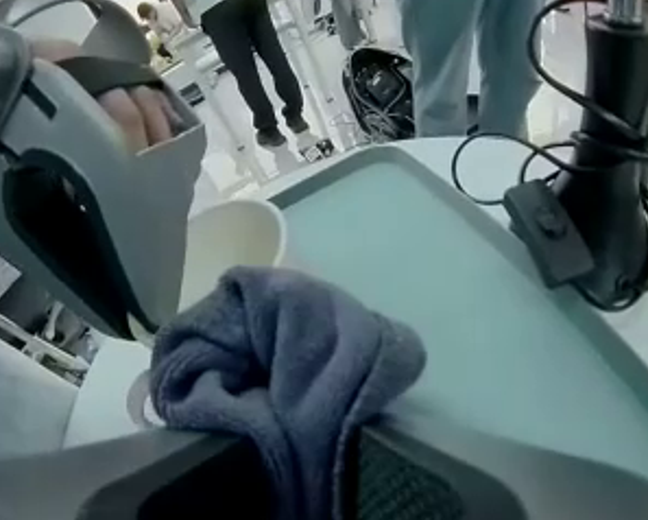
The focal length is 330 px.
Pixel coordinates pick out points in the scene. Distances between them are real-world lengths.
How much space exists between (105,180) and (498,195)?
9.18 inches

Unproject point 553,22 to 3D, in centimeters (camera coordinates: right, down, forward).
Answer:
(185.9, -184.4, 196.9)

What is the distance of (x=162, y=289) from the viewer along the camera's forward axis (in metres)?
0.12

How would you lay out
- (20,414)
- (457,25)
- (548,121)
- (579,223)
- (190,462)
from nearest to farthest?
(190,462)
(579,223)
(20,414)
(457,25)
(548,121)

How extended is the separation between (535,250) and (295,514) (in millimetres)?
157

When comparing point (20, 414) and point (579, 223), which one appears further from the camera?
point (20, 414)

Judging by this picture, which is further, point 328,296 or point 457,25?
point 457,25

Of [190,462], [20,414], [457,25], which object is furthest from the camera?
[457,25]

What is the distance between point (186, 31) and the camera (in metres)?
1.46

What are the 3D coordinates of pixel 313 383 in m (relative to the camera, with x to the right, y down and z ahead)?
(-0.003, 0.036, 0.093)

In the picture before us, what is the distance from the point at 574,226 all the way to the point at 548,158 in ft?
0.14

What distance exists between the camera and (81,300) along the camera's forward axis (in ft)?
0.40

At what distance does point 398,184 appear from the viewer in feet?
0.90

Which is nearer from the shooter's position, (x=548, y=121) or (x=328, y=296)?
(x=328, y=296)

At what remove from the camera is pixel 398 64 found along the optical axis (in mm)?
1369

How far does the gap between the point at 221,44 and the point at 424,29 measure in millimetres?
1311

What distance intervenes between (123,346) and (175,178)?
213mm

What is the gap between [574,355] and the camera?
0.15m

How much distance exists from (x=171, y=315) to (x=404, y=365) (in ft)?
0.31

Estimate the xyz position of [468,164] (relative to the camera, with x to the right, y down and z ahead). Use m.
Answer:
(0.118, -0.076, 0.253)

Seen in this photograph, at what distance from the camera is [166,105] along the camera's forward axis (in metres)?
0.13

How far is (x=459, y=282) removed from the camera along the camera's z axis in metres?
0.20

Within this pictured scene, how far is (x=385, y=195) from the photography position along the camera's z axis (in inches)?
10.70
